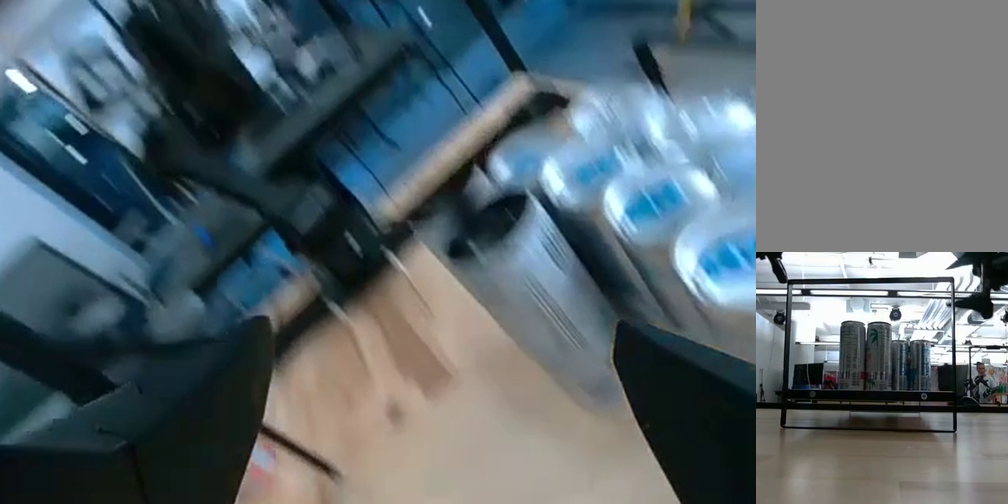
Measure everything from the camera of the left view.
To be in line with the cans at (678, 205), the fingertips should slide 0.109 metres right.
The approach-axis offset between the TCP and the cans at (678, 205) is 0.119 metres.
